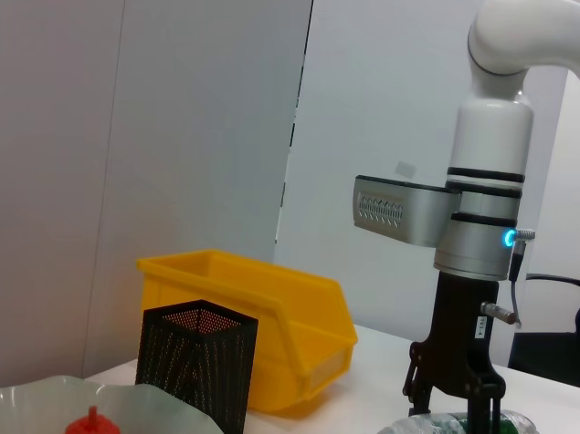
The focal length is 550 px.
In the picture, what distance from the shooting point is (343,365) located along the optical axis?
61.4cm

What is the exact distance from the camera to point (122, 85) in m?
0.59

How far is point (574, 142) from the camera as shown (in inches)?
93.49

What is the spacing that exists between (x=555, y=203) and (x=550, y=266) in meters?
0.27

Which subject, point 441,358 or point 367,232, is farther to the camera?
point 367,232

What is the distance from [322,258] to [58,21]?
0.56 meters

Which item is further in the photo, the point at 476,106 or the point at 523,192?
the point at 523,192

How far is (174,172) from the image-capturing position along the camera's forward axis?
2.269 feet

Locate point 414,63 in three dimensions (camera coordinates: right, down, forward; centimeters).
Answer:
(19.3, -24.0, 87.3)

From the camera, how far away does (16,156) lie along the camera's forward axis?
1.644ft

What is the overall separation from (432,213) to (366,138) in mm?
488

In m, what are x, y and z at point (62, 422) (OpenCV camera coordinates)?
(-0.172, 0.156, 0.423)

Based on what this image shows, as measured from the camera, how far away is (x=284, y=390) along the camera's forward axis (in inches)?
20.84

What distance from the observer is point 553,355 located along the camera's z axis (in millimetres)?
1904

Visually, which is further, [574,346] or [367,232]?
[574,346]

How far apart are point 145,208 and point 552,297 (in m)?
2.14

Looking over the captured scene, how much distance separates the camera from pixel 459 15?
33.34 inches
